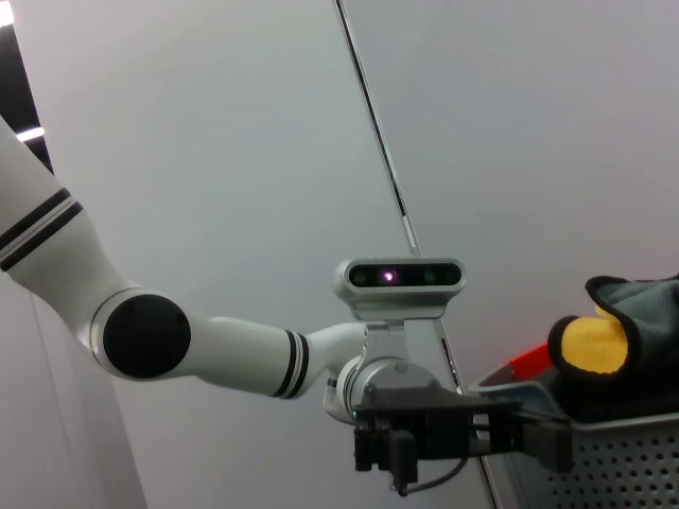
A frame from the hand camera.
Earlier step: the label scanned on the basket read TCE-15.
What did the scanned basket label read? It read TCE-15
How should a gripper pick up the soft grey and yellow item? Pinch a raised fold of the fabric firmly and lift it slowly so it doesn't snag on the basket.
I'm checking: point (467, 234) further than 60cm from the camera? Yes.
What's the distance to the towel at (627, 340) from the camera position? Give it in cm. Somewhere near 45.5cm.
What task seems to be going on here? Robot handling items in a basket
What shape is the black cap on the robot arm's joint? Round
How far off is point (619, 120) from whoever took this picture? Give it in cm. Somewhere near 70.9cm.
